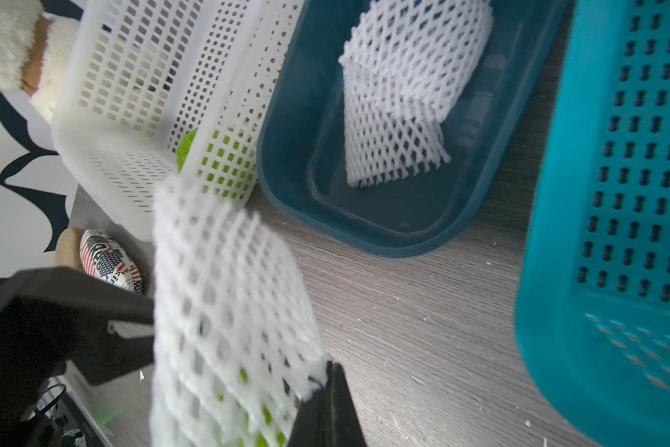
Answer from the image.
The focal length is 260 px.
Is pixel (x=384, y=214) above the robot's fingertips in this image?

yes

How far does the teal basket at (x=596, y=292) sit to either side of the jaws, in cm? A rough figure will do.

16cm right

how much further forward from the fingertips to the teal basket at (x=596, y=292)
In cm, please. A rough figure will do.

6cm

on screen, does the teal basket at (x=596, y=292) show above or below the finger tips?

above

